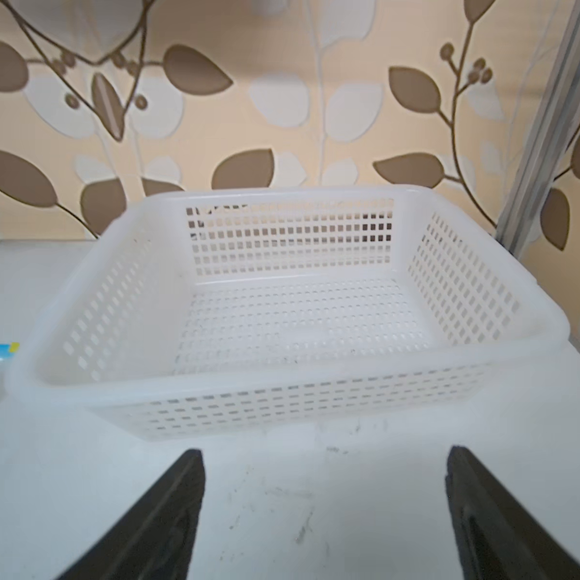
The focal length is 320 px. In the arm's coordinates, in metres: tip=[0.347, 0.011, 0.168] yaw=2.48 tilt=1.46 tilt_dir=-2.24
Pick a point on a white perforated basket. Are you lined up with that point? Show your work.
White perforated basket: pixel (244, 307)
Going straight down, the gripper lands: below the image
Offset right in the image ≈ -0.089 m
Offset up in the image ≈ 0.253 m
Image right, in the arm's axes = (cos(yaw), sin(yaw)) = (cos(2.48), sin(2.48)) = (-0.789, 0.614)
Image up, in the arm's axes = (-sin(yaw), cos(yaw)) = (-0.614, -0.789)
Move = offset right · image right + offset up · image up = -0.089 · (-0.789, 0.614) + 0.253 · (-0.614, -0.789) = (-0.085, -0.254) m
New position = tip + move = (0.347, 0.011) + (-0.085, -0.254) = (0.262, -0.243) m
Distance to move = √((-0.085)² + (-0.254)²) = 0.268 m
Lined up (within 0.02 m)? 0.268 ≥ 0.02, so no
